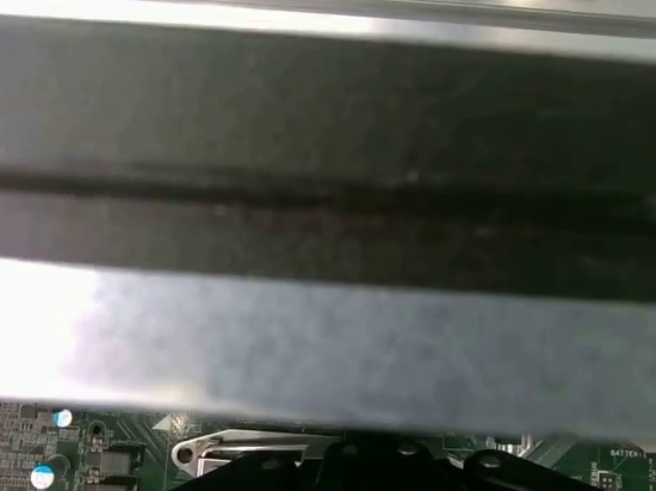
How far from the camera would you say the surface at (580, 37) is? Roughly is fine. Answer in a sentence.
From the viewpoint of this photo, the surface at (580, 37) is 21 cm away.
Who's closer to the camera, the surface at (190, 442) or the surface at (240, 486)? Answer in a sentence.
Of the surface at (190, 442) and the surface at (240, 486), nearest the camera position is the surface at (240, 486).
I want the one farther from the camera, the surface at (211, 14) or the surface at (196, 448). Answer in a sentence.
Of the surface at (211, 14) and the surface at (196, 448), the one farther from the camera is the surface at (211, 14).
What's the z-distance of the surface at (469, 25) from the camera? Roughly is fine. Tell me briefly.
The camera depth at the surface at (469, 25) is 21 cm.
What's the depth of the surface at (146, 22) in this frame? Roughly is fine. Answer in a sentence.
In camera coordinates, the surface at (146, 22) has a depth of 21 cm.
